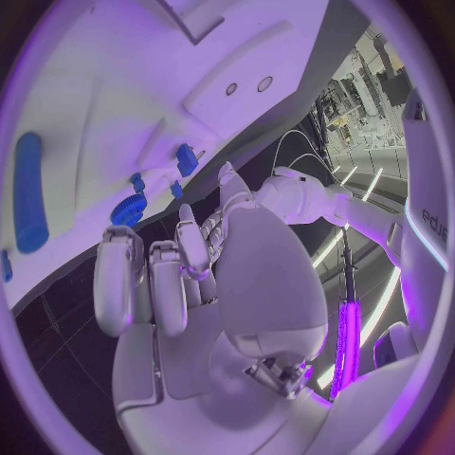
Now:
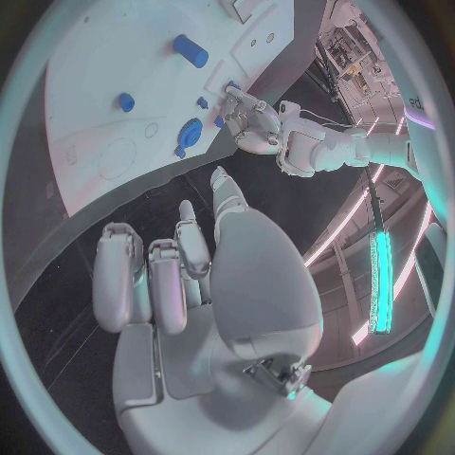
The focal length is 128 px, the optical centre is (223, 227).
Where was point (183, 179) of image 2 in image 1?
hidden
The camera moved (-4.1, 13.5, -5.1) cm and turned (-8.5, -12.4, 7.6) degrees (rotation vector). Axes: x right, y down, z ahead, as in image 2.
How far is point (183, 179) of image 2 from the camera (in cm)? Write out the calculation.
Match in image 1: hidden, so can't triangulate
Estimated depth: about 92.6 cm
